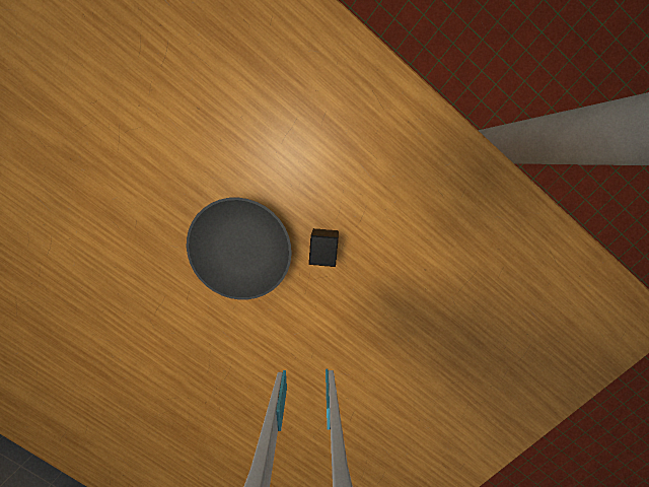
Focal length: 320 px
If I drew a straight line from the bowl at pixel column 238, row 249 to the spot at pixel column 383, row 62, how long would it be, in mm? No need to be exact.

269 mm

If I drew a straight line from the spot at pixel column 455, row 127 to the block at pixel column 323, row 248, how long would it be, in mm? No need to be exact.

199 mm

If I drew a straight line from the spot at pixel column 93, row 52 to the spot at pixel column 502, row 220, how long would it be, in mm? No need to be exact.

502 mm

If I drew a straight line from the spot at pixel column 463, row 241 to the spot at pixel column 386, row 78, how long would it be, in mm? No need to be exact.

208 mm

